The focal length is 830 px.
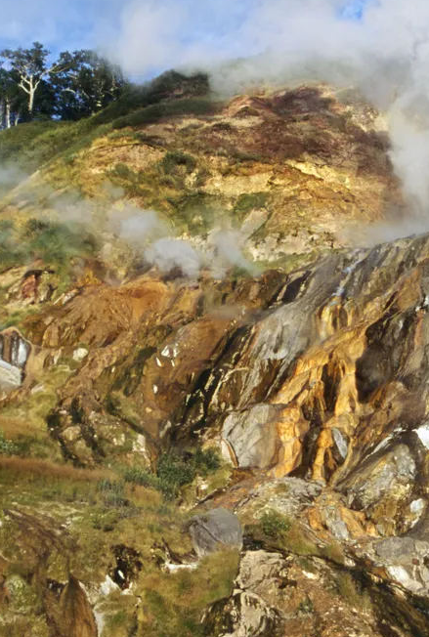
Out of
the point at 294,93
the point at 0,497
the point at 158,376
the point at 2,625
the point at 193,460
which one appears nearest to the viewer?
the point at 2,625

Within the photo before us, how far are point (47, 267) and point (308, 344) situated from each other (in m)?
12.2

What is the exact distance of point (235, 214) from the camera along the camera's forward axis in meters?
32.8

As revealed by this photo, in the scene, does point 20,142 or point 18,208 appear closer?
point 18,208

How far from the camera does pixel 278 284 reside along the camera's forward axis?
25.2m

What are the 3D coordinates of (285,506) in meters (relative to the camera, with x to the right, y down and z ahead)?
(1.30, 3.42, 14.92)

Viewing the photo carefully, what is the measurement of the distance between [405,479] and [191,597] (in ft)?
17.7

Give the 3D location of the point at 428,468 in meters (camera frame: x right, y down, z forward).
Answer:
(4.14, 2.90, 15.83)

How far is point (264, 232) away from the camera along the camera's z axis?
103 ft

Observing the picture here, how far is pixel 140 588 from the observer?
12.2 metres

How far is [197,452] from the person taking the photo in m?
19.0

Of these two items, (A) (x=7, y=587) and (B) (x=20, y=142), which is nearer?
(A) (x=7, y=587)

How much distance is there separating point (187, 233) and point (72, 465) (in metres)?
15.6

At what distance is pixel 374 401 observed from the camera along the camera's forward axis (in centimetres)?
1817

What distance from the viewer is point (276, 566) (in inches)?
489

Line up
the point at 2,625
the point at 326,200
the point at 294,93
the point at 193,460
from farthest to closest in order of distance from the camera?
the point at 294,93 > the point at 326,200 > the point at 193,460 > the point at 2,625

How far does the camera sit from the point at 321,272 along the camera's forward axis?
79.4 ft

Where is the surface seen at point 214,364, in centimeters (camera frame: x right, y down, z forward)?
(0, 124, 2201)

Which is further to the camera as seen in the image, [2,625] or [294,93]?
[294,93]

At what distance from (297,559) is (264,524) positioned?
60.0 inches

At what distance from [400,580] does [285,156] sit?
2432cm

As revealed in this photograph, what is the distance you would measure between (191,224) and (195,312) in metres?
8.41

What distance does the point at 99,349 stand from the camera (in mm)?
24174
